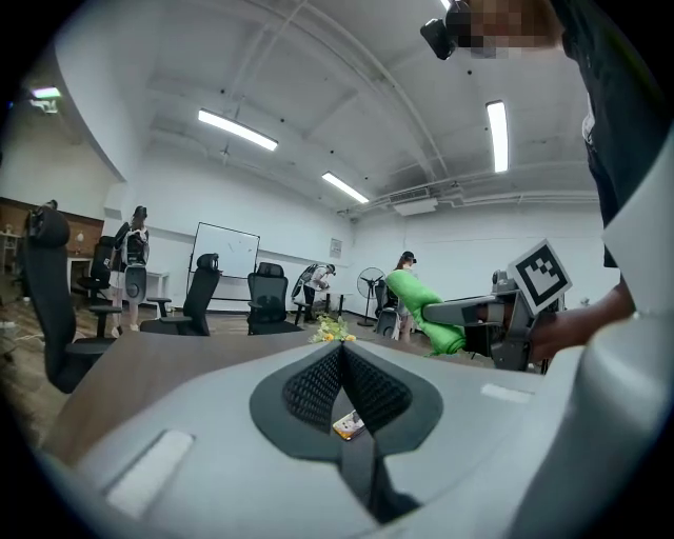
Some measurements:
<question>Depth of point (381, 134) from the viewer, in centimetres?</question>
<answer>Maybe 216.1 cm.</answer>
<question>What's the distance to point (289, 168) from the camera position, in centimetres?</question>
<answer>The camera is 305.7 cm from point (289, 168).</answer>
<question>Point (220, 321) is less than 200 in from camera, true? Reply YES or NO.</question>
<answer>YES</answer>
